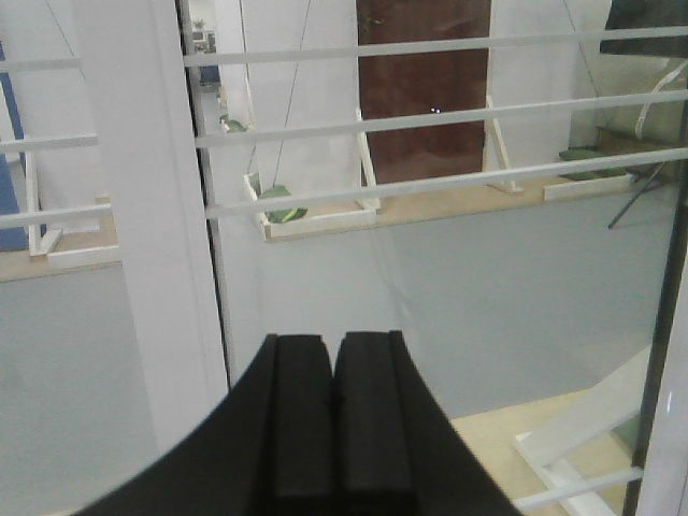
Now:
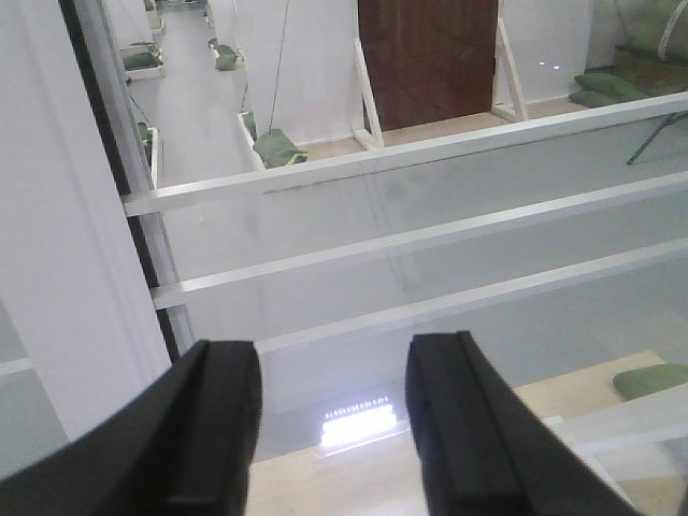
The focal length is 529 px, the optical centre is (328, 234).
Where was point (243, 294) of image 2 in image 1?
[260, 145]
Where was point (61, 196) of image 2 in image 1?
[143, 41]
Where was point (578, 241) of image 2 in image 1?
[515, 139]
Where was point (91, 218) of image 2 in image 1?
[161, 62]
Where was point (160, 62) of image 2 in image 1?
out of view
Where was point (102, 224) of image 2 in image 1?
[168, 67]
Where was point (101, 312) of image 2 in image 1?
[158, 140]
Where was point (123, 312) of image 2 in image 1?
[173, 143]
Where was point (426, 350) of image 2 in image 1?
on the gripper
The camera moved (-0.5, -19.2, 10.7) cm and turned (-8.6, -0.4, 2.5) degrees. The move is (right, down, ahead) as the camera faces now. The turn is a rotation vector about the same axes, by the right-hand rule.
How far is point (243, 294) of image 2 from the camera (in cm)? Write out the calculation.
Match in image 1: (260, 145)
Lens distortion: small
Corrected for the turn = (260, 145) rotated by (8.6, 0.4, -2.5) degrees = (256, 64)
Shift in y = 64 − 294 = -230 px
Pixels from centre = 64 − 234 = -170 px
Depth = (focal length × move down − pixels from centre × move ahead) / shift = (529 × (-19.2) − (-170) × 10.7) / (-230) = (-10156.8 − (-1819)) / (-230) = -8337.8 / (-230) = 36.3 cm
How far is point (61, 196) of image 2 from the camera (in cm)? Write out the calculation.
Match in image 1: (143, 41)
Lens distortion: small
Corrected for the turn = (143, 41) rotated by (8.6, 0.4, -2.5) degrees = (124, -45)
Shift in y = -45 − 196 = -241 px
Pixels from centre = -45 − 234 = -279 px
Depth = (focal length × move down − pixels from centre × move ahead) / shift = (529 × (-19.2) − (-279) × 10.7) / (-241) = (-10156.8 − (-2985.3)) / (-241) = -7171.5 / (-241) = 29.8 cm
